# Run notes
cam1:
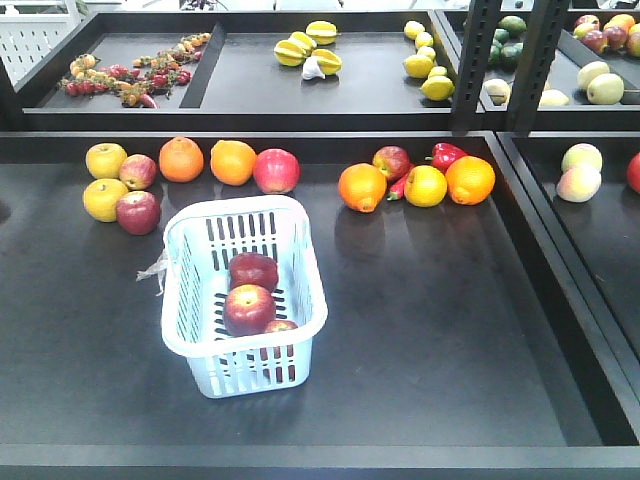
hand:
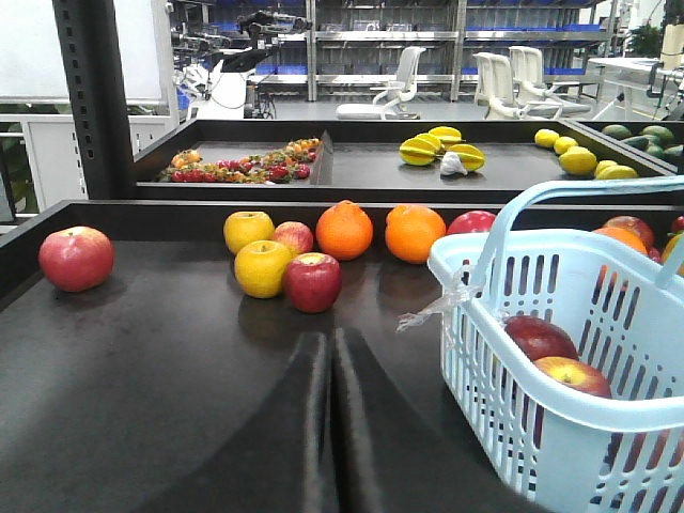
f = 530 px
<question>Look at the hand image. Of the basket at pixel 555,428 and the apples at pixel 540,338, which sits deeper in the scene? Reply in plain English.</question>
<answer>That would be the apples.</answer>
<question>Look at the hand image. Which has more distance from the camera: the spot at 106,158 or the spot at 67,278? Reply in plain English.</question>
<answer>The spot at 106,158 sits farther back.</answer>
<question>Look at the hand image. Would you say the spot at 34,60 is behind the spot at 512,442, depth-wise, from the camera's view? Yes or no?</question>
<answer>Yes</answer>
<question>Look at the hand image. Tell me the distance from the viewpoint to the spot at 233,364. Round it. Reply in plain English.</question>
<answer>Roughly 58cm from the viewpoint.</answer>
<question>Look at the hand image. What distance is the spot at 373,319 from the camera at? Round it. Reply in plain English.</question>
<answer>Looks like 68cm.</answer>
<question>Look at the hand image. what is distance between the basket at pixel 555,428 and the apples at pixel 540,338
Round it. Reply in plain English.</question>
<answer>Straight line: 19cm.</answer>
